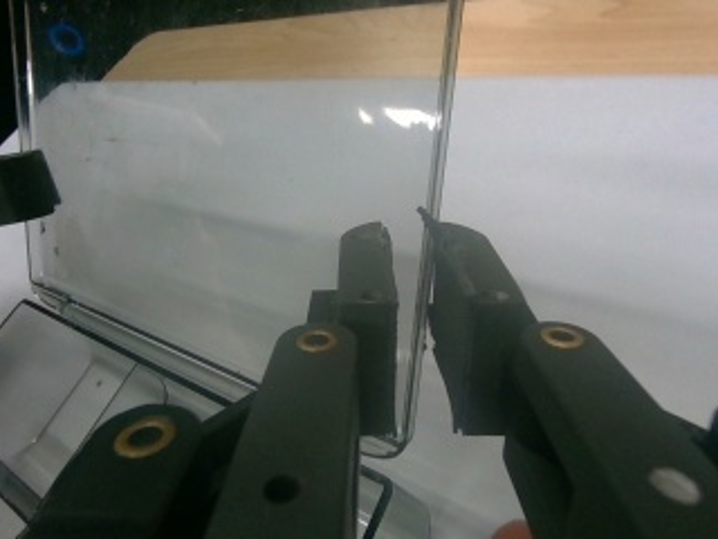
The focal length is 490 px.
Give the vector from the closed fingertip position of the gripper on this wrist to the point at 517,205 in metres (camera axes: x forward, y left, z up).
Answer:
(0.076, -0.049, 0.031)

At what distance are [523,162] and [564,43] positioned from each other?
10.8 cm

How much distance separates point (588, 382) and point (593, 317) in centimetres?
10.4

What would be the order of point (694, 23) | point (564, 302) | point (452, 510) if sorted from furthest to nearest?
1. point (694, 23)
2. point (564, 302)
3. point (452, 510)

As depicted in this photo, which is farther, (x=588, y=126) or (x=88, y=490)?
(x=588, y=126)

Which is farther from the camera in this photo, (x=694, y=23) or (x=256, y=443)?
(x=694, y=23)

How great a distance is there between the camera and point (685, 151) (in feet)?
0.565

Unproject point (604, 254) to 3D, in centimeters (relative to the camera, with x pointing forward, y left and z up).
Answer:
(16.3, -8.4, 0.5)

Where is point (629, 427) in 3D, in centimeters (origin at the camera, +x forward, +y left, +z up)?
(5.2, -3.0, -1.7)

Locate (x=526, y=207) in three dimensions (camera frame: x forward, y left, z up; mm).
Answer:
(186, -64, 24)

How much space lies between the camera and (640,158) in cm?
17.8

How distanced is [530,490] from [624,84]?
192 millimetres

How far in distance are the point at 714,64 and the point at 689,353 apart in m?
0.154

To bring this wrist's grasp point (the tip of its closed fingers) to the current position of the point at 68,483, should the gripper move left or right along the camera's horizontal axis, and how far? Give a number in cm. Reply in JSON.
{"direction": "left", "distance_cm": 4.2}

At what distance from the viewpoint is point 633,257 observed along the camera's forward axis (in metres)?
0.159

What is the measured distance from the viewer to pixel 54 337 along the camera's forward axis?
214 mm

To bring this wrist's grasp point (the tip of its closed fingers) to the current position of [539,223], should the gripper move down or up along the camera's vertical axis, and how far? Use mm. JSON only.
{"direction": "up", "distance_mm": 24}

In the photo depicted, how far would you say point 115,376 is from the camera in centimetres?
22.0

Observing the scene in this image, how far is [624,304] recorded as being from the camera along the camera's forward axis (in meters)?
0.152

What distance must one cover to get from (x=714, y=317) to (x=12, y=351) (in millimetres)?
255

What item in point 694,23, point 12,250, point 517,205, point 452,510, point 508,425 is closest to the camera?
point 508,425

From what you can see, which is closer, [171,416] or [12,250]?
[171,416]

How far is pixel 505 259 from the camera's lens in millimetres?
177

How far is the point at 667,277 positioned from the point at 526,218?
2.04 inches

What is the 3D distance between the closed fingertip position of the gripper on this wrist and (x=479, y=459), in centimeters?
6.4

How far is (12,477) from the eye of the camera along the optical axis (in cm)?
20.0

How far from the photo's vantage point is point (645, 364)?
0.140 metres
